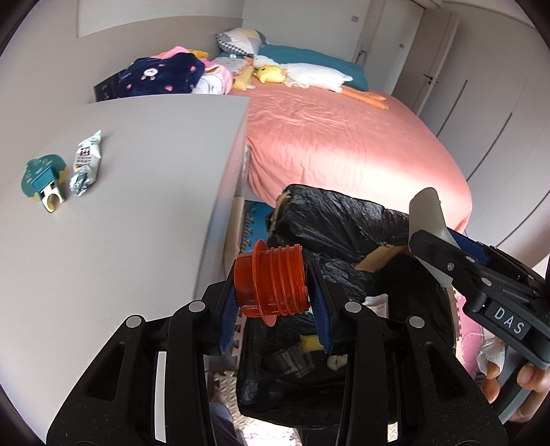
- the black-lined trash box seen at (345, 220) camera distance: 399 millimeters.
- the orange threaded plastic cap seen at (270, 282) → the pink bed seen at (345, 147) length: 925 millimeters.
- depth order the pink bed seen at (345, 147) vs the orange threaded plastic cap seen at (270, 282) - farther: The pink bed.
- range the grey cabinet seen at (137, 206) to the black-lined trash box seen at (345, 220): 350 millimeters.
